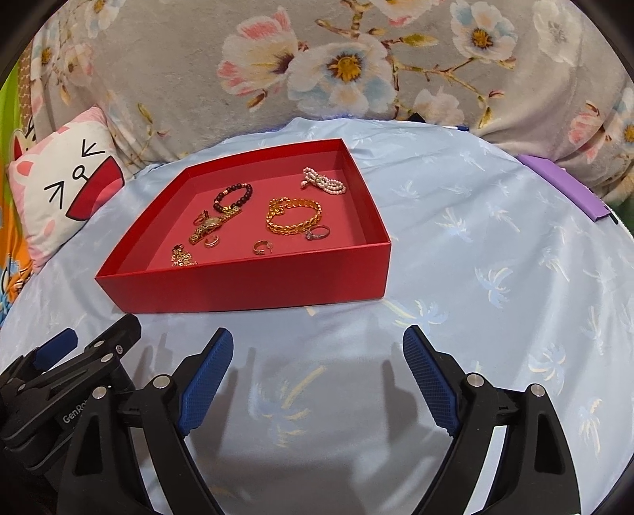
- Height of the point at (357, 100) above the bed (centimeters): 8.4
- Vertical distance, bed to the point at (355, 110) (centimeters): 6.0
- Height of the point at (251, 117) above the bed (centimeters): 7.1
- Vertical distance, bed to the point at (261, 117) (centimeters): 6.6
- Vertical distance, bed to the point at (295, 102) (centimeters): 8.9
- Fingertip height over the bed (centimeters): 2.4
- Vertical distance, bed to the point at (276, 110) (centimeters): 7.8
